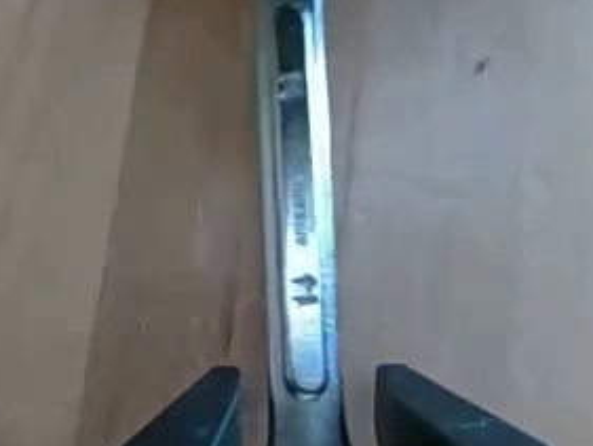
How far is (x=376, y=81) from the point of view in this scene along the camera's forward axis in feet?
0.41

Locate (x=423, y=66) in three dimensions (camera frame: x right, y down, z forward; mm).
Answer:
(22, -28, 127)

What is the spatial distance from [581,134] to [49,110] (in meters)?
0.09

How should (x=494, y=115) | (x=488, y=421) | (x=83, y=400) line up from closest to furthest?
(x=488, y=421) < (x=83, y=400) < (x=494, y=115)

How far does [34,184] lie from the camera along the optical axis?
11.2 cm

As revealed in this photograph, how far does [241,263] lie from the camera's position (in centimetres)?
11.5

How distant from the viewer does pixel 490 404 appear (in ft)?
0.39

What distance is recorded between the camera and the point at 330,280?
4.49 inches

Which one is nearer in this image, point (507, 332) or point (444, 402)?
point (444, 402)

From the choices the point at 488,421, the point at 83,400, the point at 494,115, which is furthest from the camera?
the point at 494,115

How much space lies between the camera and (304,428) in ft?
0.34

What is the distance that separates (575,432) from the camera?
119 millimetres

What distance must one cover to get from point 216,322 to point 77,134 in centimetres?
3.9

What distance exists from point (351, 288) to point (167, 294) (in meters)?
0.03

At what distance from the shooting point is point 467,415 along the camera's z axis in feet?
0.28

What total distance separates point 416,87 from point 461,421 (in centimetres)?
6.5

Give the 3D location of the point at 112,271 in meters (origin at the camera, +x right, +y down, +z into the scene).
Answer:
(-0.030, 0.008, 0.111)

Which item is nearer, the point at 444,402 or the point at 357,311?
the point at 444,402

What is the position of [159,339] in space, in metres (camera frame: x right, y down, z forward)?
(-0.023, 0.019, 0.110)

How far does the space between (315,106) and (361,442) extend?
57mm

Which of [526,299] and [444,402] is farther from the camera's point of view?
[526,299]

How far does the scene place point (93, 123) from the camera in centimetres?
11.5
